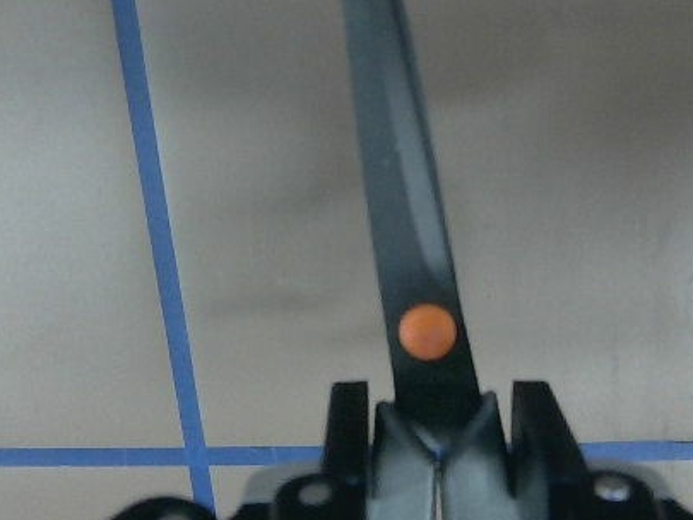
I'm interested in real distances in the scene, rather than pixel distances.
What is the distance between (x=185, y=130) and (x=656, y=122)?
0.605 ft

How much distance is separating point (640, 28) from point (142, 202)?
0.208m

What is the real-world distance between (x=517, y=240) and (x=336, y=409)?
193 mm

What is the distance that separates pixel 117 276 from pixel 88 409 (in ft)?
0.223

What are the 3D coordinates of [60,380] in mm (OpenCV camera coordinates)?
(-128, 54, 369)

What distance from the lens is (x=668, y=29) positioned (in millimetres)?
286

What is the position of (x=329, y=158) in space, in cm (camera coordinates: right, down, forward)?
(-0.7, -4.1, 31.9)

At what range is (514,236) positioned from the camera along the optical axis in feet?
1.044

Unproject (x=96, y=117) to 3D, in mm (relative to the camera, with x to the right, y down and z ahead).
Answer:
(-101, -58, 328)

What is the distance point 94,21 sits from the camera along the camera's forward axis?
0.315 m

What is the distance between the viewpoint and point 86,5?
0.314 meters

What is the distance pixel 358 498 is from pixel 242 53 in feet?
0.753

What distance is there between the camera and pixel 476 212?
31.7 cm

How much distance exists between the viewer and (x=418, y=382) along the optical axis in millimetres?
144

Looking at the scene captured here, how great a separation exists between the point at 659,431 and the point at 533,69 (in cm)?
16.3

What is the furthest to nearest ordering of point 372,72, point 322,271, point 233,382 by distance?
point 233,382 → point 322,271 → point 372,72

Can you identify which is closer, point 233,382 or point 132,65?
point 132,65

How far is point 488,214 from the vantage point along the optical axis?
0.317 metres

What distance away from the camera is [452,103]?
0.305 meters

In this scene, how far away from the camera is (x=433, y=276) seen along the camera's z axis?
0.452 feet

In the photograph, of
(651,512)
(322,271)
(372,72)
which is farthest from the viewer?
(322,271)

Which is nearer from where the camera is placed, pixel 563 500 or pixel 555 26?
pixel 563 500

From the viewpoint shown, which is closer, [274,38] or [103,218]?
[274,38]
